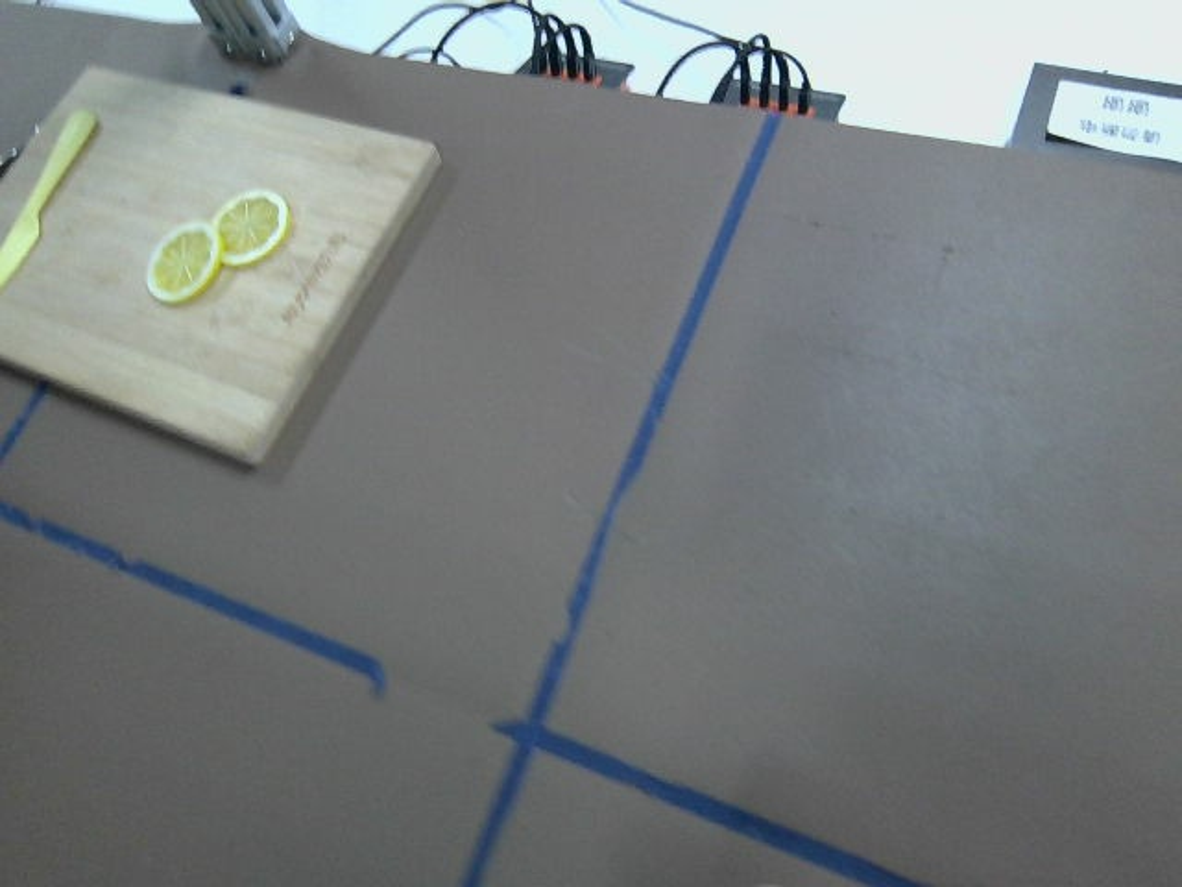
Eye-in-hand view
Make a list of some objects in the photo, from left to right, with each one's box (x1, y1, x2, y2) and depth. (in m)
1. wooden cutting board: [0, 68, 440, 464]; 0.524 m
2. yellow knife: [0, 109, 98, 288]; 0.643 m
3. yellow lemon slice: [146, 222, 222, 305]; 0.565 m
4. yellow lemon slice: [212, 190, 290, 266]; 0.568 m

